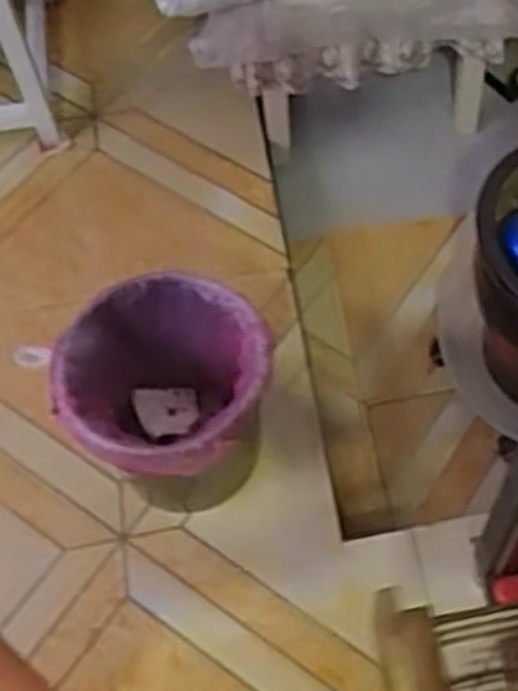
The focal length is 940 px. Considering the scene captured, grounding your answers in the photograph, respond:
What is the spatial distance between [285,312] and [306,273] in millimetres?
149

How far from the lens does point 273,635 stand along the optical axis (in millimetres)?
1260

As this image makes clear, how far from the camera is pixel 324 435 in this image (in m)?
1.476

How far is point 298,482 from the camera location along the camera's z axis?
1.374 metres

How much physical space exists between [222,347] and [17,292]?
17.69 inches

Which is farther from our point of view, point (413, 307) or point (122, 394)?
point (413, 307)

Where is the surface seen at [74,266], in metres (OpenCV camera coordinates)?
(-0.294, -0.130, 1.558)

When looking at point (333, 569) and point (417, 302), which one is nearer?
point (333, 569)

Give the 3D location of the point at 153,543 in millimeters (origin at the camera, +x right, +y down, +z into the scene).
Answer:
(-139, 264, 1338)

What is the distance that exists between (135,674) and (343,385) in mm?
501

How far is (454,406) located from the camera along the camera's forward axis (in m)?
1.494

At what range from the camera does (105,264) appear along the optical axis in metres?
1.561

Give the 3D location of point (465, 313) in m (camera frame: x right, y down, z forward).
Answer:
(0.345, -0.052, 1.547)

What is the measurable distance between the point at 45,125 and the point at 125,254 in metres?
0.271

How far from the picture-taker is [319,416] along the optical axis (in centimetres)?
147.8

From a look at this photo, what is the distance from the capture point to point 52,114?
161.4 centimetres

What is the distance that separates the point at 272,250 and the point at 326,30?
1.213ft

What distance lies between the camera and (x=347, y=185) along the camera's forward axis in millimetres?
1733

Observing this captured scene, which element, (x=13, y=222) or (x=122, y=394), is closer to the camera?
(x=122, y=394)

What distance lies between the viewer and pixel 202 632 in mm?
1279

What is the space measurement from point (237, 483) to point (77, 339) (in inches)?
13.38
